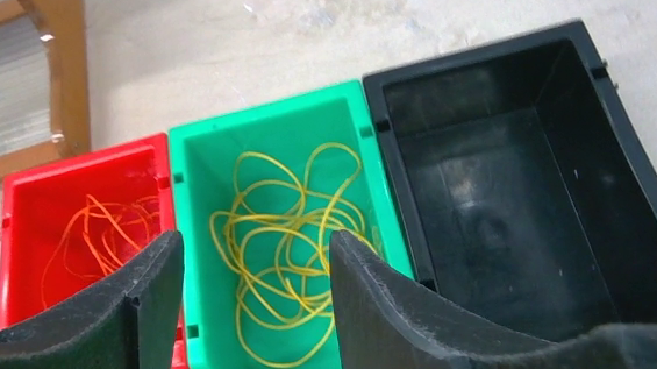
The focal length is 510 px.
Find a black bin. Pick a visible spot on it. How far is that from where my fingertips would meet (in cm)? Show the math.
Where the fingertips would meet: at (255, 240), depth: about 15.0 cm
Black bin: at (550, 243), depth: about 30.6 cm
Ahead = object depth - fingertip depth = 30.6 - 15.0 = 15.6 cm
Right of the fingertips: about 17.8 cm
Down from the fingertips: about 1.8 cm
Distance = sqrt(ahead^2 + right^2 + down^2) = sqrt(15.6^2 + 17.8^2 + 1.8^2) = 23.7 cm
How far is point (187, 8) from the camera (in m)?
0.448
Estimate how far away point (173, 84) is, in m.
0.424
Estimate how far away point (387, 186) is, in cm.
26.8
